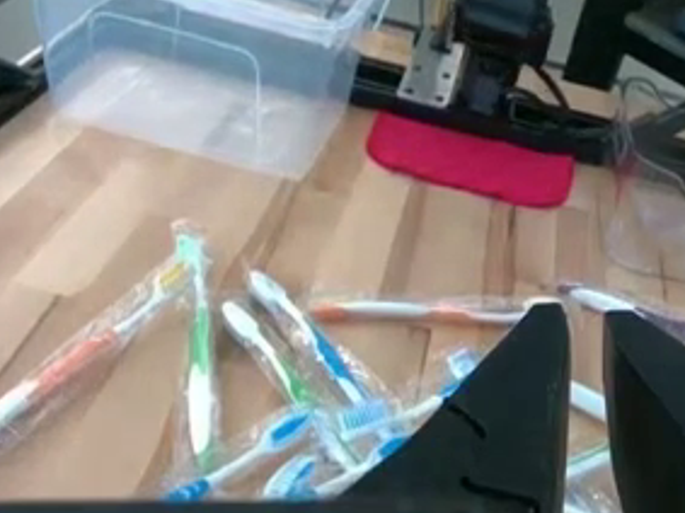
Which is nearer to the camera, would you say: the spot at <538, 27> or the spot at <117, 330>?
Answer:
the spot at <117, 330>
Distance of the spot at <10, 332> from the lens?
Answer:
around 20.0 in
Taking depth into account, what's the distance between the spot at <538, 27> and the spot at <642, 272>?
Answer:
around 9.4 in
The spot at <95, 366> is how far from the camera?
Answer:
around 19.4 in
